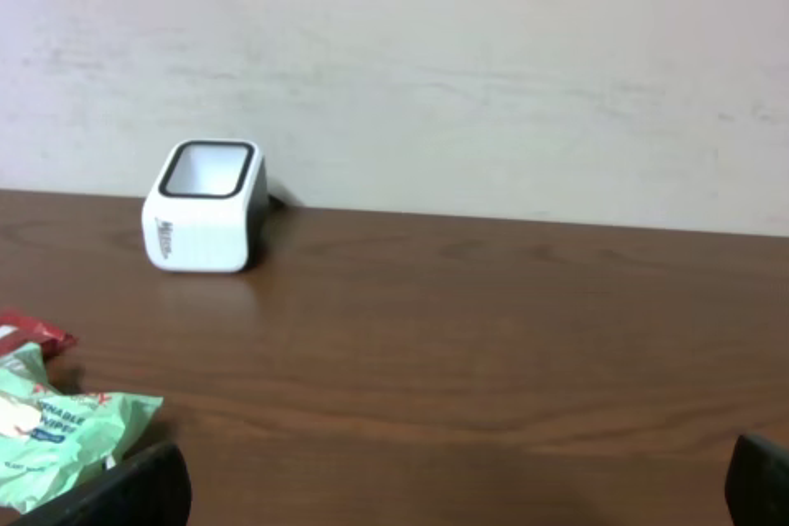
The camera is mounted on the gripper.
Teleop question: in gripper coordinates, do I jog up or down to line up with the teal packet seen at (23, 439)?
down
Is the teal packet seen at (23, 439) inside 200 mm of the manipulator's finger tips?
no
